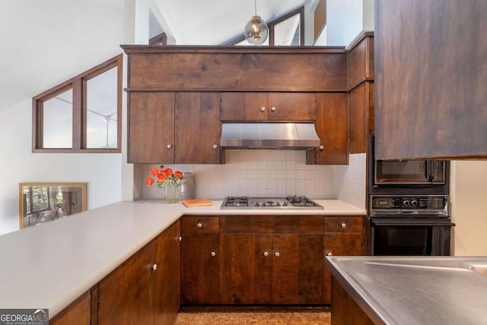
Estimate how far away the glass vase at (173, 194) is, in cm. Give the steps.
Endpoints: (172, 184), (172, 203)
Actual size ≈ 19.3 cm
Apparent size = 203 - 184 = 19 px
Focal length ≈ 250 px
Depth = focal length * actual size / apparent size = 250 * 19.3 / 19 = 253.9 cm
